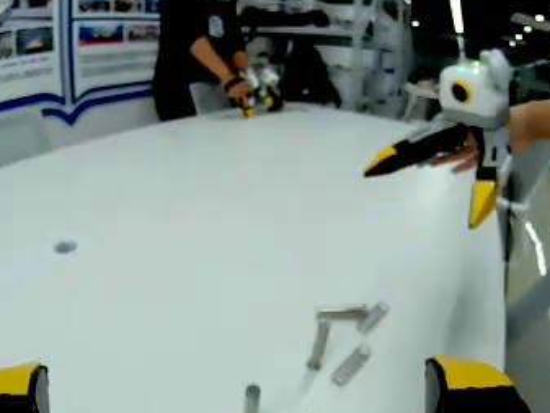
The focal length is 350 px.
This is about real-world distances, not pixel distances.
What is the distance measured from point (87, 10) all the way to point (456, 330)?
2.51 m

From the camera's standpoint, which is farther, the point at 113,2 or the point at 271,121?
the point at 113,2

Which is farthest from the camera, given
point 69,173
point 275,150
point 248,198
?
point 275,150

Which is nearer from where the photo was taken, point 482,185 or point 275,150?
point 482,185

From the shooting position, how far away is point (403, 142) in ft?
1.28

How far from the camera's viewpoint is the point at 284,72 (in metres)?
2.36

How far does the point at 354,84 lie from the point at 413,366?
2221 mm

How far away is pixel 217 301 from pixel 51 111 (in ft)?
6.91

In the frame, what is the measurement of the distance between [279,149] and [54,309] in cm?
77.8

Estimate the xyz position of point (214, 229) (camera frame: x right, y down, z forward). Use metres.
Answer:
(-0.097, 0.037, 0.549)

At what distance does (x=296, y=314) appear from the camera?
385 millimetres

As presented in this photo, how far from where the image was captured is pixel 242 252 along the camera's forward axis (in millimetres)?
497

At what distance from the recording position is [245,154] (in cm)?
94.7

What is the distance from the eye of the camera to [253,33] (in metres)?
2.44

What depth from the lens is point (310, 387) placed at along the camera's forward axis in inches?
11.52

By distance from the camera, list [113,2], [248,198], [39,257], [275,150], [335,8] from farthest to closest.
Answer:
1. [335,8]
2. [113,2]
3. [275,150]
4. [248,198]
5. [39,257]

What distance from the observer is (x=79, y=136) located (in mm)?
2081

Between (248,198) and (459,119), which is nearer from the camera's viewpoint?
(459,119)

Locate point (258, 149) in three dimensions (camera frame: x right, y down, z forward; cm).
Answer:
(-4.6, -16.6, 99.4)

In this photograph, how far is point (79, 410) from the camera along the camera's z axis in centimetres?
23.0

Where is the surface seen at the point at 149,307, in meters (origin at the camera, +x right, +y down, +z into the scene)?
(-0.144, 0.119, 0.371)

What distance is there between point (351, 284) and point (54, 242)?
17.78 inches

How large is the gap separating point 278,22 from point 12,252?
2470 millimetres
